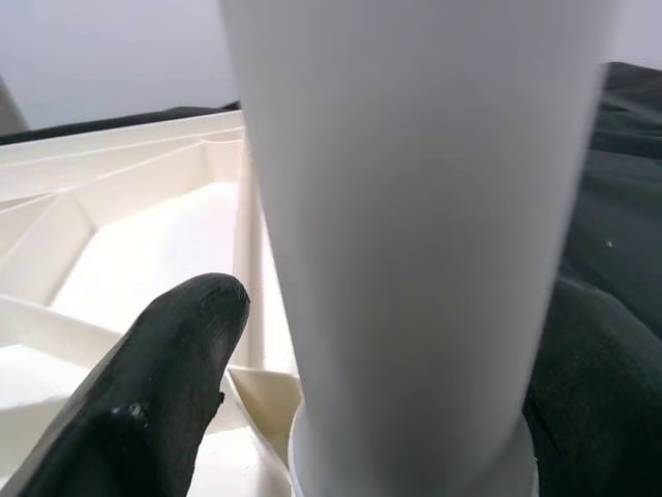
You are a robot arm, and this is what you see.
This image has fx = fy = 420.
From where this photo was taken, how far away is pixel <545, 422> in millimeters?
About 62mm
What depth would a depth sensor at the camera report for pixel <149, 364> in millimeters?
About 61mm
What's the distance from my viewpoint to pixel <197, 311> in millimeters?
About 75mm
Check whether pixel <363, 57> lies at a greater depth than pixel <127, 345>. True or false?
False
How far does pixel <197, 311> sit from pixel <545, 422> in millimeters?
About 59mm
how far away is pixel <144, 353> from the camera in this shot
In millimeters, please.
About 63mm
